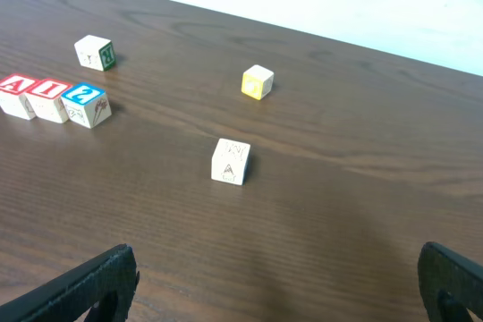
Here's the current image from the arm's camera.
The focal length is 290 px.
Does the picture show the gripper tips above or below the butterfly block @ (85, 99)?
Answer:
below
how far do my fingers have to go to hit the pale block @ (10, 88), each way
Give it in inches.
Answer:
left: 10.0, up: 0.7, forward: 8.2
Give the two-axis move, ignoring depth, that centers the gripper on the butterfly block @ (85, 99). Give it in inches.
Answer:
left: 7.4, up: 0.3
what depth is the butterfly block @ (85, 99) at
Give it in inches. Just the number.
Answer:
11.2
